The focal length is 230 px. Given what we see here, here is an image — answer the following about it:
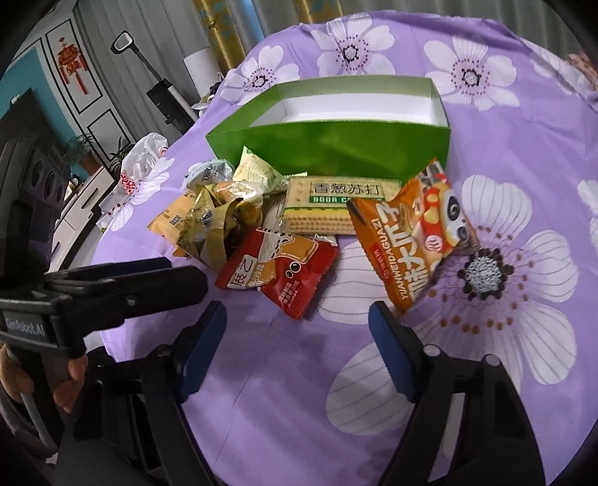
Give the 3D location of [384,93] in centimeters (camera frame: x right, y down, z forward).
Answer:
(13.3, -23.8, 28.7)

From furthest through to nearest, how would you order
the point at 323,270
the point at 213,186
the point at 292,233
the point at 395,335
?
the point at 213,186 → the point at 292,233 → the point at 323,270 → the point at 395,335

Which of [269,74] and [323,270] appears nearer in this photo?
[323,270]

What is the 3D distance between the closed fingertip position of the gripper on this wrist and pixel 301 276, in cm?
2.7

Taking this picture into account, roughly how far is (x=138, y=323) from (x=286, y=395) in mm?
165

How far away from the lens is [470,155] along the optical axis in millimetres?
210

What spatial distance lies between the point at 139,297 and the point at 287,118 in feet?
1.318

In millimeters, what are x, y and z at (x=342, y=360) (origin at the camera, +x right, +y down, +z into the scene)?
(26, 71, 127)

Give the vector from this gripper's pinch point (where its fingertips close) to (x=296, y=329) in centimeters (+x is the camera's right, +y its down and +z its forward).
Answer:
(-0.4, 2.1, 1.9)

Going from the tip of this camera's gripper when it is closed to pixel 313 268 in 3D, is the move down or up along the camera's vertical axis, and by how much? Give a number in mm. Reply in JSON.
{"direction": "up", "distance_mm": 20}

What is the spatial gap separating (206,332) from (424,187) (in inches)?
5.68

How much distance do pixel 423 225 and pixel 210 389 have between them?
0.583 ft

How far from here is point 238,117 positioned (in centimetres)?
28.9

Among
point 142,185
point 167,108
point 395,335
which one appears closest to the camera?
point 395,335

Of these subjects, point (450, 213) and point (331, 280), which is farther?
point (331, 280)

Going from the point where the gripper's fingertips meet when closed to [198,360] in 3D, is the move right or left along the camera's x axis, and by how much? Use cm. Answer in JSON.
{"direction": "left", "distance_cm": 4.0}

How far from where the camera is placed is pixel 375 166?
0.653 feet

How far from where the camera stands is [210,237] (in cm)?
17.3

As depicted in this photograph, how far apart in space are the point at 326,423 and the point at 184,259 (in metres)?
0.200

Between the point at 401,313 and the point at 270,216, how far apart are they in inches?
5.65

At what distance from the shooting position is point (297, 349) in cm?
13.9

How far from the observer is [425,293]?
0.454ft

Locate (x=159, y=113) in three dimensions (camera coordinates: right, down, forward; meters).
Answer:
(-1.153, -1.070, 1.389)

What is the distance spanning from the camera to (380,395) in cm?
10.6

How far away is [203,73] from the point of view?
857 millimetres

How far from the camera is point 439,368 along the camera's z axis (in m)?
0.059

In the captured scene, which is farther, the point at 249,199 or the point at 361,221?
the point at 249,199
